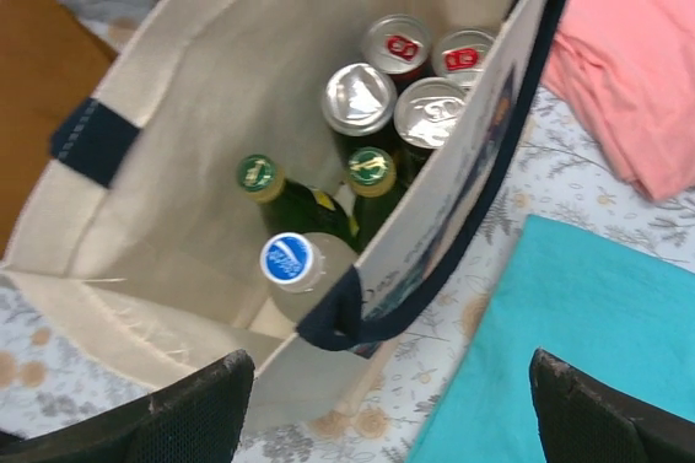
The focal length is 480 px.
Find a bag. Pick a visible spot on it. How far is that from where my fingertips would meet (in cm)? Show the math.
Where the fingertips would meet: pixel (388, 361), depth ≈ 14.9 cm
Bag: pixel (138, 241), depth ≈ 28.0 cm
Ahead = object depth − fingertip depth = 28.0 − 14.9 = 13.1 cm
Right of the fingertips ≈ -14.8 cm
Down from the fingertips ≈ -5.3 cm
Straight-line distance = √(ahead² + right² + down²) = √(13.1² + (-14.8)² + (-5.3)²) = 20.5 cm
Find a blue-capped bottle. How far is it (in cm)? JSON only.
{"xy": [301, 265], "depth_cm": 26.1}
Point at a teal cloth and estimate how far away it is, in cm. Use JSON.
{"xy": [685, 343], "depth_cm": 39.2}
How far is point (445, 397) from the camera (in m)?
0.420
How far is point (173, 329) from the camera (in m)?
0.262
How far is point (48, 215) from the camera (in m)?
0.231
